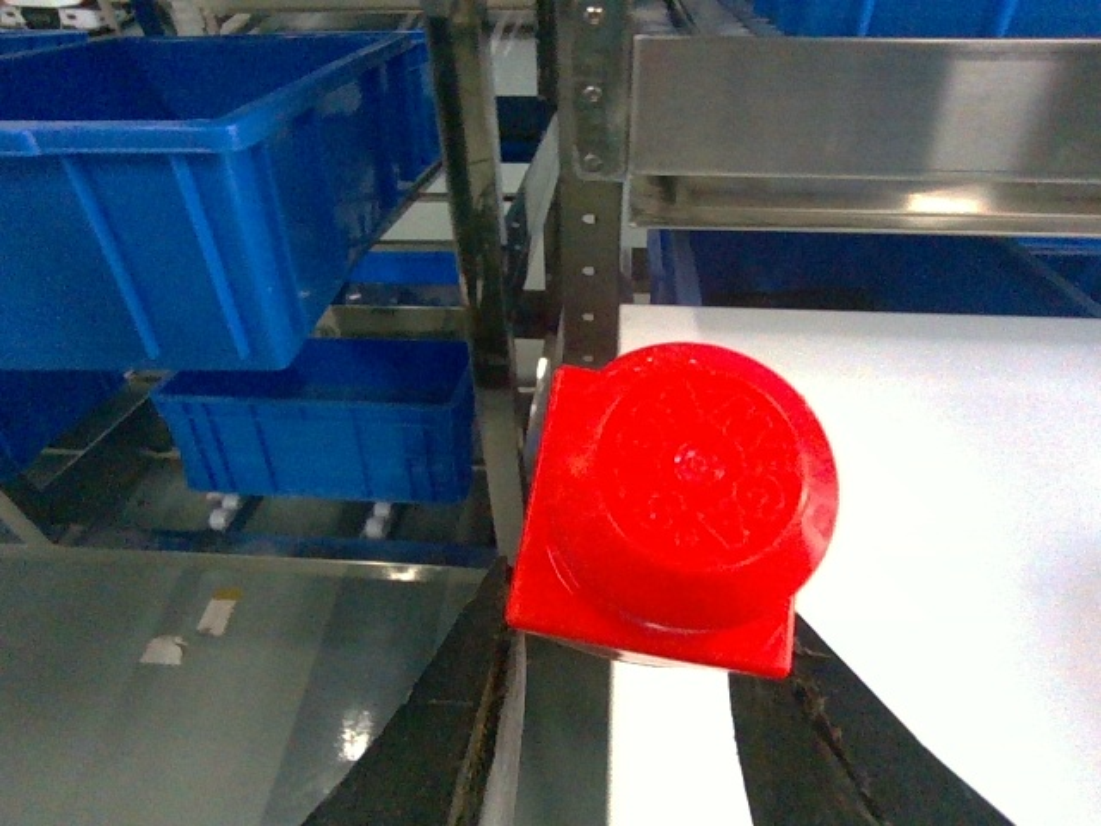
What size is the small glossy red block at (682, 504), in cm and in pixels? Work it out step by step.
True size ≈ 3.5 cm
Opposite edges: (651, 660), (715, 348)
Size in pixels = √((715 − 651)² + (660 − 348)²) = 318 px
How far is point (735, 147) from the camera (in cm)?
38.6
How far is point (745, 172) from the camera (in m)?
0.397
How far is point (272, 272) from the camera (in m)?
0.463
